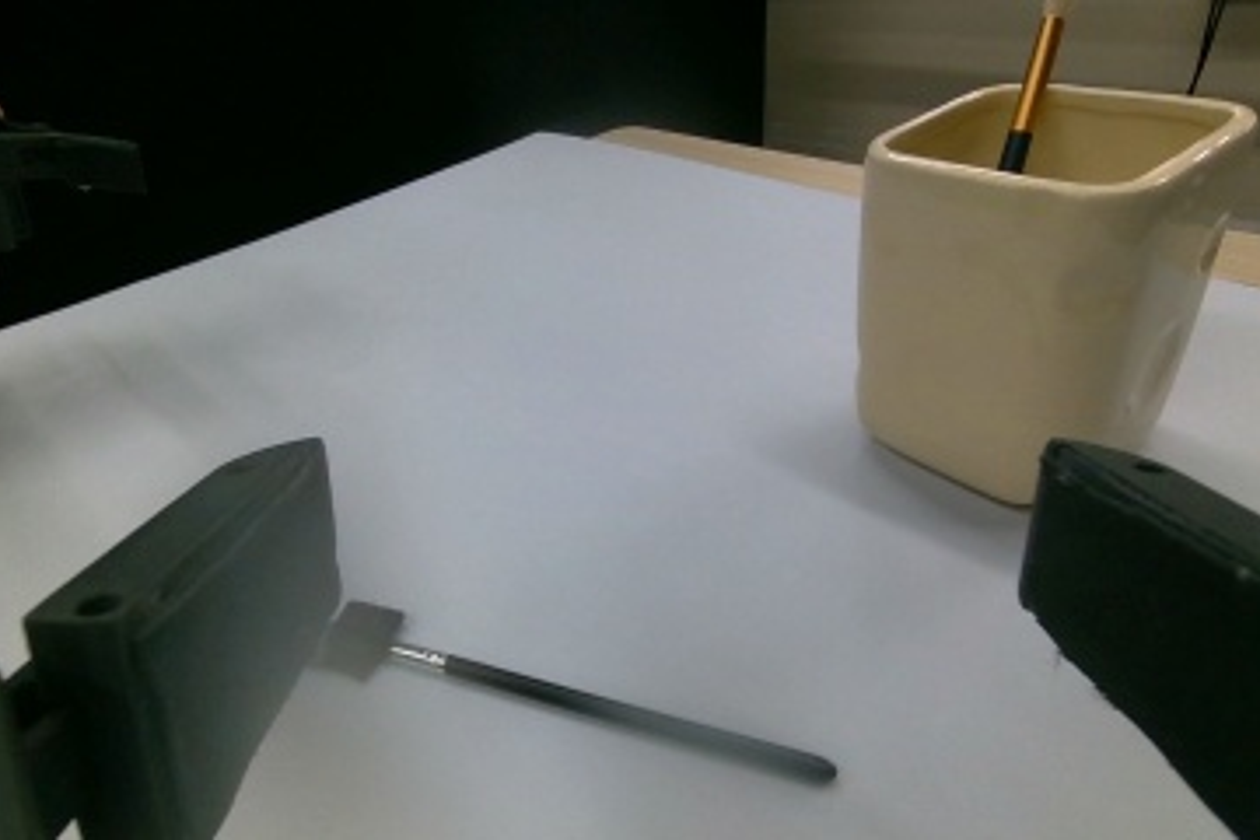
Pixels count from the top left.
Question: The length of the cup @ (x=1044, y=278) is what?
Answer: ~135 mm

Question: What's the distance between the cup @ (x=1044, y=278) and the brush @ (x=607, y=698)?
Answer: ~163 mm

